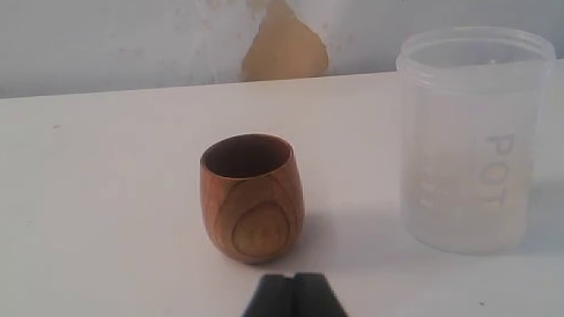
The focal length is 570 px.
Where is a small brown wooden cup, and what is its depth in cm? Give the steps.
Location: (252, 198)
Opposite edges: (244, 134), (259, 264)
Apparent size = sqrt((259 - 244)^2 + (264 - 134)^2) = 131 px
True size ≈ 9.4 cm
Depth = focal length * true size / apparent size = 570 * 9.4 / 131 = 40.9 cm
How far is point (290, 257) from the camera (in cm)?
41.4
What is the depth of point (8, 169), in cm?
55.8
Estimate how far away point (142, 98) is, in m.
0.691
